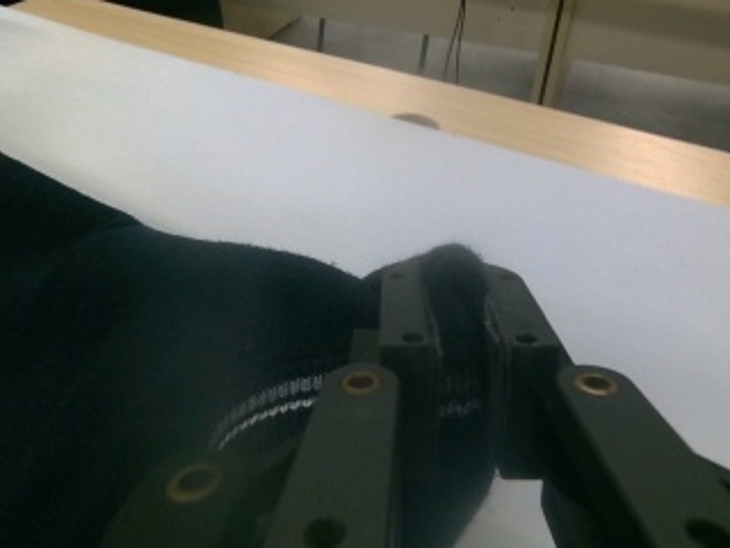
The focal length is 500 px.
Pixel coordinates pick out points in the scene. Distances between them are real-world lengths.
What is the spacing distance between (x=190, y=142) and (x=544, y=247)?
9.86 inches

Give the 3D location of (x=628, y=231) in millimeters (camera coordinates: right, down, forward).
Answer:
(150, -24, 270)

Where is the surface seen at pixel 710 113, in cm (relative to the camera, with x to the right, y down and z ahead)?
(112.7, -52.6, 152.3)

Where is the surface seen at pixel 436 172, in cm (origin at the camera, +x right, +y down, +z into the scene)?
(4.7, -6.6, 31.8)

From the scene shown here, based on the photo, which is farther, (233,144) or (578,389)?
(233,144)

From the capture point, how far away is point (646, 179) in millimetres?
334

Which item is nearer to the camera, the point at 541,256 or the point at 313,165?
the point at 541,256

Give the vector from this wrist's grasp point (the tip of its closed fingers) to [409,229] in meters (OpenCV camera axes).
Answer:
(0.008, -0.032, 0.172)

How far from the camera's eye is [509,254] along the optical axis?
26.5cm

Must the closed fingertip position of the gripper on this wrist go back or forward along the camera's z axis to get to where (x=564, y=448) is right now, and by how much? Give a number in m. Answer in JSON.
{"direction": "back", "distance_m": 0.047}

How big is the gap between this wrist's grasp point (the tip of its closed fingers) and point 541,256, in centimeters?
17.1

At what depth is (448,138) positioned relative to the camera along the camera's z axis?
0.34 m

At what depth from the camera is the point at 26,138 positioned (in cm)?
37.2

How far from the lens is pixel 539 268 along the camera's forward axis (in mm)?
257

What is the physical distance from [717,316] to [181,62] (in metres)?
0.44

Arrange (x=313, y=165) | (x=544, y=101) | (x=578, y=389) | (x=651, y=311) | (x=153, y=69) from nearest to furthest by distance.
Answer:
(x=578, y=389), (x=651, y=311), (x=313, y=165), (x=153, y=69), (x=544, y=101)

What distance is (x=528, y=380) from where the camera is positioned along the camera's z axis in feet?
0.26

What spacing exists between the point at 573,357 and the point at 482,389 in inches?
6.04

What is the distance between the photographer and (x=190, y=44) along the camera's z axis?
0.52 meters

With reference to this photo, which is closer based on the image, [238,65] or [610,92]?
[238,65]

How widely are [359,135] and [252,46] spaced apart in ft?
0.76

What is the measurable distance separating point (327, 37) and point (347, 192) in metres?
1.99

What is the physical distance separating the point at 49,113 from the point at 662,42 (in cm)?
136.7

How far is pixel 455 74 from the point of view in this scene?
177.7cm

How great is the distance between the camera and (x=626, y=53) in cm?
125.4

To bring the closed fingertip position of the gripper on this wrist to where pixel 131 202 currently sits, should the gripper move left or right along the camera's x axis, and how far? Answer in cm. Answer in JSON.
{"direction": "left", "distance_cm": 16.0}

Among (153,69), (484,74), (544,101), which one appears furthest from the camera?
(484,74)
